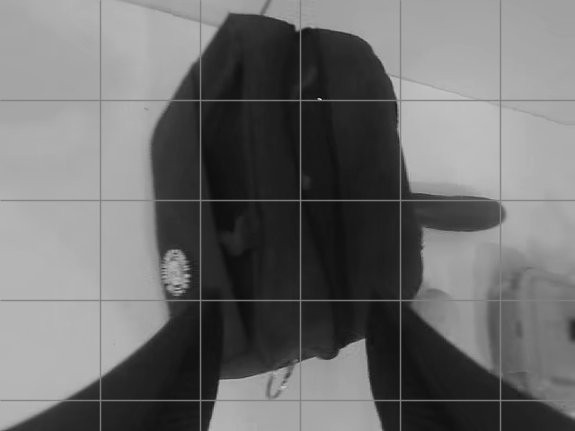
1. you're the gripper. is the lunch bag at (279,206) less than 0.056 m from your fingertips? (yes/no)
no
